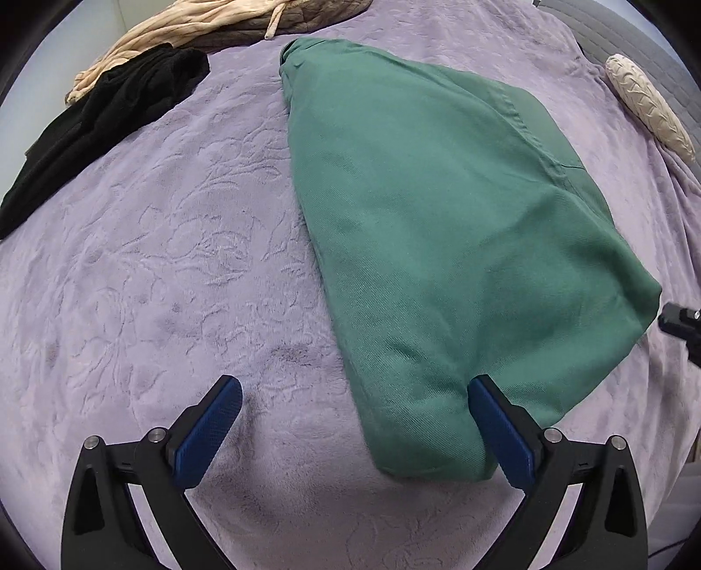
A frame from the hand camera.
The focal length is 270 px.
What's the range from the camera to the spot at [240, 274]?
13.9 cm
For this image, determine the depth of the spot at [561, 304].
11.3 cm
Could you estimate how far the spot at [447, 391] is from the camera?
10.3 cm
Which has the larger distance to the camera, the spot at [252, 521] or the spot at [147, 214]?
the spot at [147, 214]
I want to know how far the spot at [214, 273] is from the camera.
13.6 cm
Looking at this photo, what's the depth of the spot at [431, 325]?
10.7 cm
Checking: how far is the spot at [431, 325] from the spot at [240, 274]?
10.2 cm
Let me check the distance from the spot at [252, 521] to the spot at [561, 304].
20.1 cm
